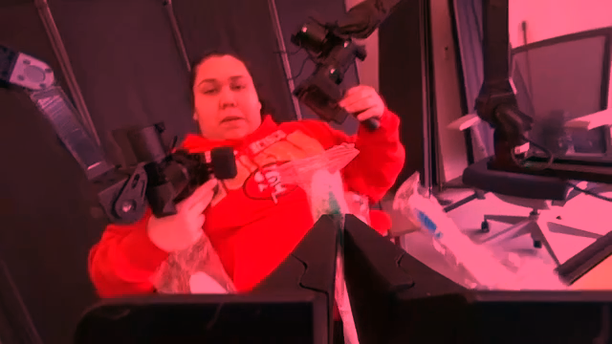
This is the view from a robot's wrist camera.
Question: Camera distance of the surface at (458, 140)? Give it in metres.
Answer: 2.82 m

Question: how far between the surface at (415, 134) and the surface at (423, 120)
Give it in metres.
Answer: 0.15 m

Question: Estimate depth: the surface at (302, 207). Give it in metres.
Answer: 0.63 m

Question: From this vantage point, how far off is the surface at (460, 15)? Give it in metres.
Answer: 2.29 m

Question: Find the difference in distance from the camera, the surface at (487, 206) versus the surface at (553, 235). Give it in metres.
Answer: 0.66 m

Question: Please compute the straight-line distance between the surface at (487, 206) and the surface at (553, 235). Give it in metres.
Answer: 0.67 m

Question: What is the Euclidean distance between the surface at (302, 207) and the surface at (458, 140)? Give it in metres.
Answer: 2.60 m

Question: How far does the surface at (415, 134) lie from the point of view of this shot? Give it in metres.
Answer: 2.75 m

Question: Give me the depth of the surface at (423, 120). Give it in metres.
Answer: 2.65 m

